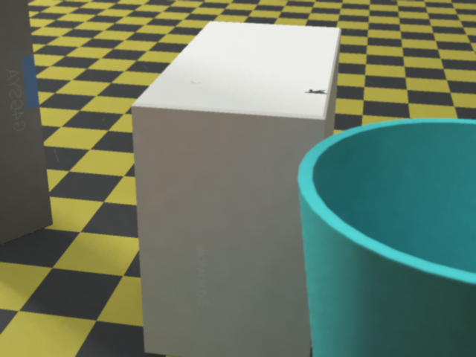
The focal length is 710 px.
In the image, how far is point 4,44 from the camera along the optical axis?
28.0cm

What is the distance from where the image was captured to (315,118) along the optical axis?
19.7 cm

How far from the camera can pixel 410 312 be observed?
0.123 metres

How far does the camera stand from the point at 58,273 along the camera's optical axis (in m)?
0.289

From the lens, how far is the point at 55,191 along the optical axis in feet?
1.170

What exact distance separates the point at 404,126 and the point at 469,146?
1.8 centimetres

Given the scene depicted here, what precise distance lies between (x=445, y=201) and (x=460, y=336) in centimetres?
7.2

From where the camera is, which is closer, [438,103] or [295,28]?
[295,28]

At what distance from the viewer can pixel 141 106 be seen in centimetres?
20.5

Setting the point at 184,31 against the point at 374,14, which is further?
the point at 374,14

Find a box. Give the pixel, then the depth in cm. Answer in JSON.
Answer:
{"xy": [230, 189], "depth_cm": 21.1}

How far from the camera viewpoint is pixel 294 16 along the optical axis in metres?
0.728

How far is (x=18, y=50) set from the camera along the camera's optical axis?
0.285m

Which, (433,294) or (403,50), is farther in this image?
(403,50)

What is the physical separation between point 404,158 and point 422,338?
0.222 feet

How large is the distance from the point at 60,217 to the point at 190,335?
0.121 m

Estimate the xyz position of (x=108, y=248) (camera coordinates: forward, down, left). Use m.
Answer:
(0.307, 0.030, 0.056)

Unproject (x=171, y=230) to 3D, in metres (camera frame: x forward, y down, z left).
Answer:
(0.221, 0.016, 0.021)
